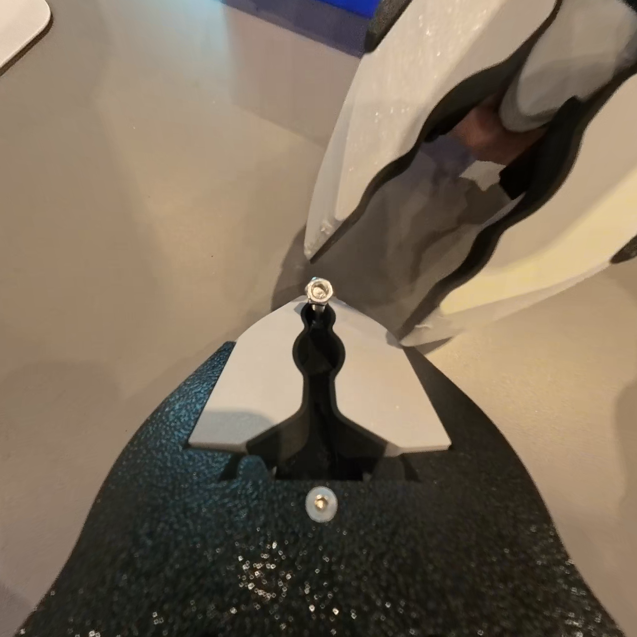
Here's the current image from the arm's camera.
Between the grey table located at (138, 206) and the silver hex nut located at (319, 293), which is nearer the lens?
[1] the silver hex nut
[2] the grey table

[1]

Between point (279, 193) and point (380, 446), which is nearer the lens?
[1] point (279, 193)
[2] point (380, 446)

[2]

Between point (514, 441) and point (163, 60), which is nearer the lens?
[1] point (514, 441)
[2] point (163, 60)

[1]

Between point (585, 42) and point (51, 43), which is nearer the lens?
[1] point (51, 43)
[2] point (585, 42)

[2]

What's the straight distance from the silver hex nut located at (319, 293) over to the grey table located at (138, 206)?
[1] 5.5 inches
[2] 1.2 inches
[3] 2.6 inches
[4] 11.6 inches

[1]

